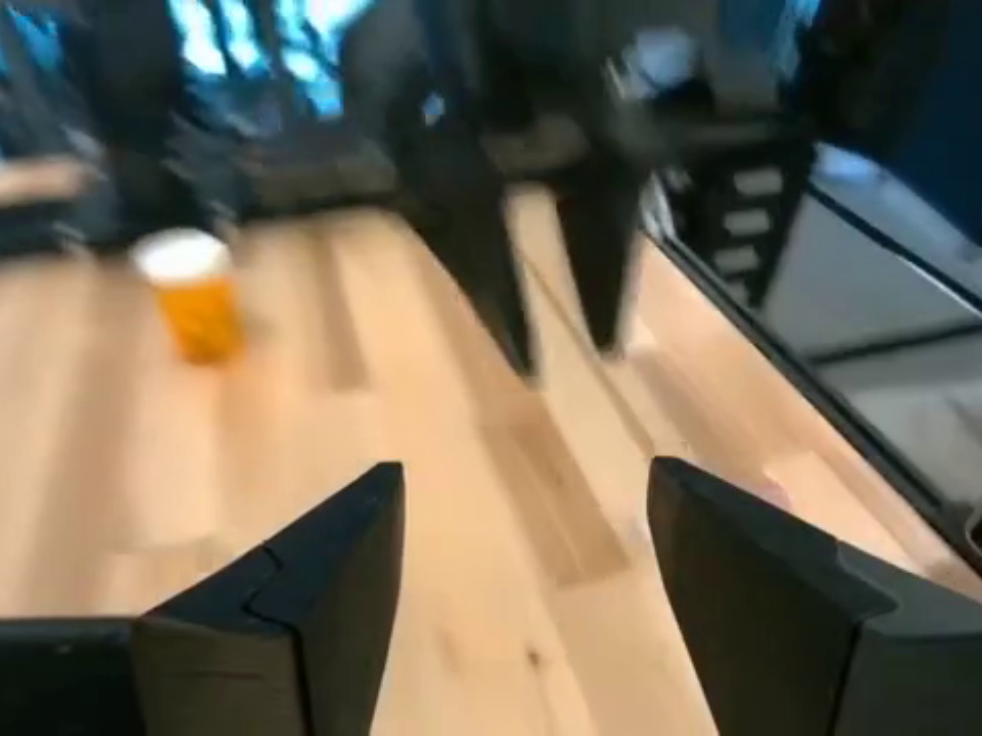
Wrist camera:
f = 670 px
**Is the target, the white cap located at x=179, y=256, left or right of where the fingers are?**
Left.

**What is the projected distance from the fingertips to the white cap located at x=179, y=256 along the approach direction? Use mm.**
274 mm.

